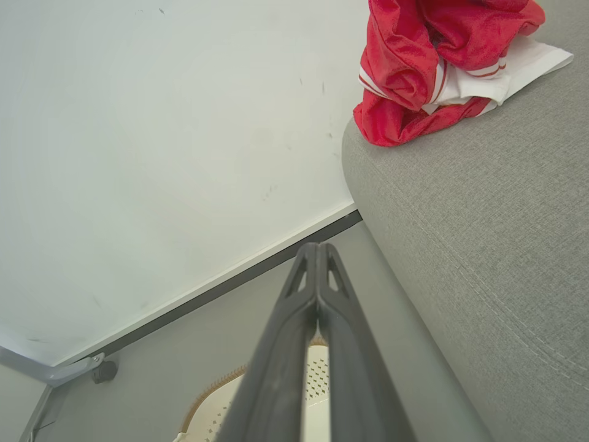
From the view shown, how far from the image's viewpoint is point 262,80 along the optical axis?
0.601 metres

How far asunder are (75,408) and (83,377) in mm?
109

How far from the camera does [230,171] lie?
695mm

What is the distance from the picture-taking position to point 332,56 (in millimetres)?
585

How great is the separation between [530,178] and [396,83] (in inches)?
5.49

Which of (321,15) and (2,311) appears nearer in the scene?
(321,15)

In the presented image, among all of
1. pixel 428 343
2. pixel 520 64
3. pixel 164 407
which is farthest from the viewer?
pixel 164 407

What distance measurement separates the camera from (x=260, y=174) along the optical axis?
27.71 inches

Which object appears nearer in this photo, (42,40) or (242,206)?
(42,40)

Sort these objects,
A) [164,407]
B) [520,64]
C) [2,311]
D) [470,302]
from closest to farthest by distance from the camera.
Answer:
[470,302] → [520,64] → [164,407] → [2,311]

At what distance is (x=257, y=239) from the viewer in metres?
0.799

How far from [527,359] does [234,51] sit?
0.620 meters

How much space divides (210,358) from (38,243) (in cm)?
48.7

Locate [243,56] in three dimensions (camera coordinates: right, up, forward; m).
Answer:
(-0.092, 0.300, 0.578)

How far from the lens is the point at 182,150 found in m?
0.663

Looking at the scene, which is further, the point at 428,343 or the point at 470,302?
the point at 428,343

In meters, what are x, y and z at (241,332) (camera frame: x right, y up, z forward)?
(-0.135, -0.283, 0.756)

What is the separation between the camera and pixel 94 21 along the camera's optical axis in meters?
0.535

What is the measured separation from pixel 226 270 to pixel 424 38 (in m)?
0.725

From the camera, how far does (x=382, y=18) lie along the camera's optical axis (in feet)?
0.769

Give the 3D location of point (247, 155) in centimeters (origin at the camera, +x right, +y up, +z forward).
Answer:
(-10.0, 14.2, 67.6)

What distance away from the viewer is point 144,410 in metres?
0.741

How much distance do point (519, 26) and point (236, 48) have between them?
472mm
